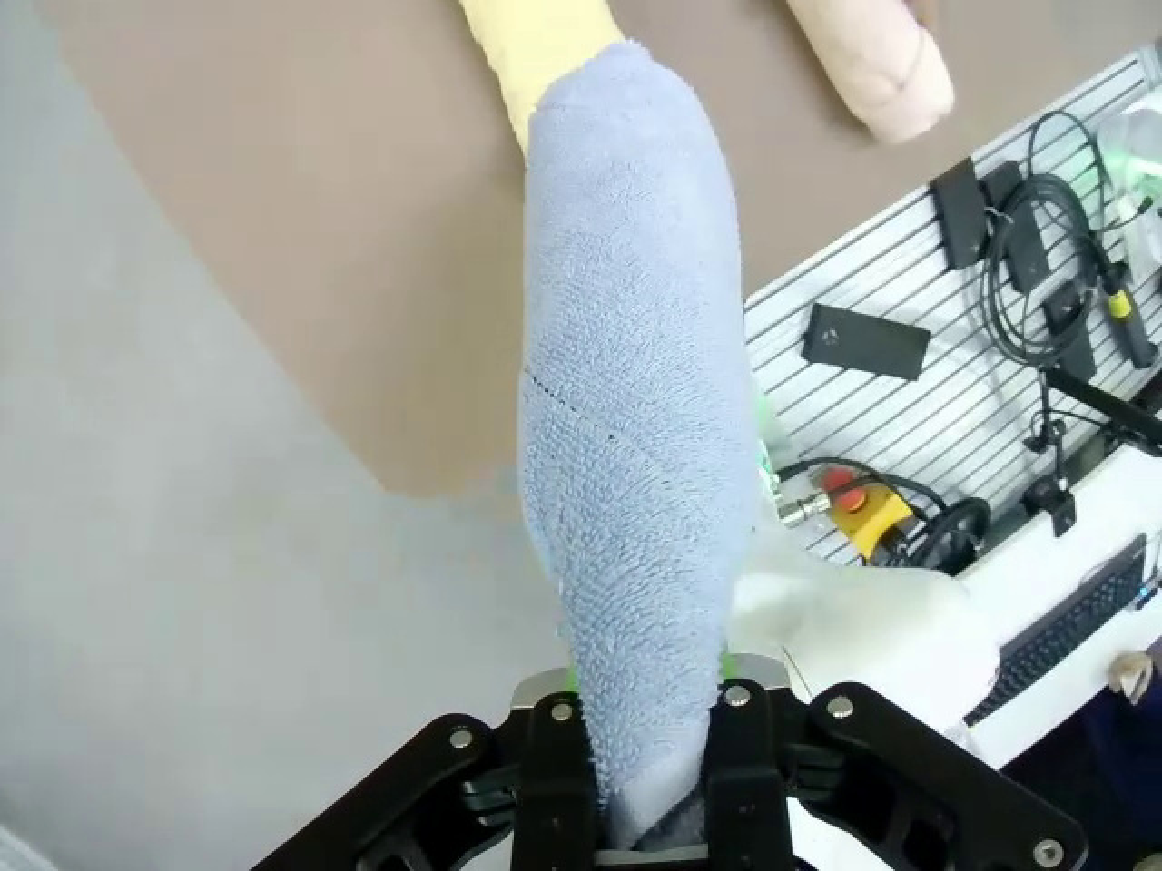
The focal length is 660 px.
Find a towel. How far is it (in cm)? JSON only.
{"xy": [640, 479], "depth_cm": 12.9}
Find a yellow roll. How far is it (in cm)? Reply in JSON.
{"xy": [534, 40], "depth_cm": 33.5}
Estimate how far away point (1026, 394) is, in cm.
71.9
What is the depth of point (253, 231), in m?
0.415
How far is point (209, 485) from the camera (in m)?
1.302
